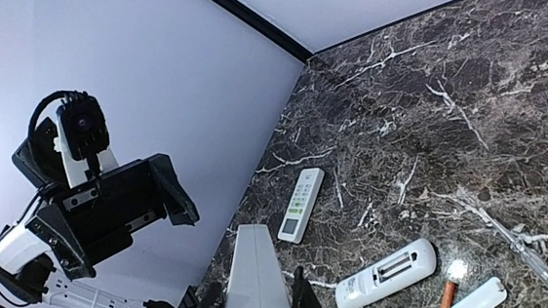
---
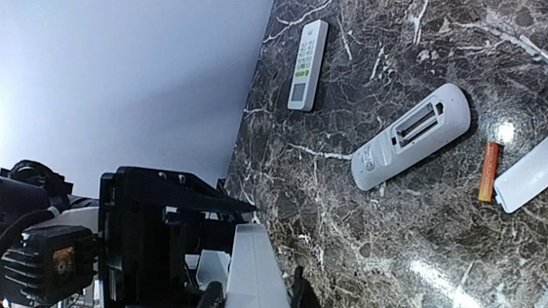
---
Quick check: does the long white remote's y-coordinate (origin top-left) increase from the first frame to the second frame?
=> no
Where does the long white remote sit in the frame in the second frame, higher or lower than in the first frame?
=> higher
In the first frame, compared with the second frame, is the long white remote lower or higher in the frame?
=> lower
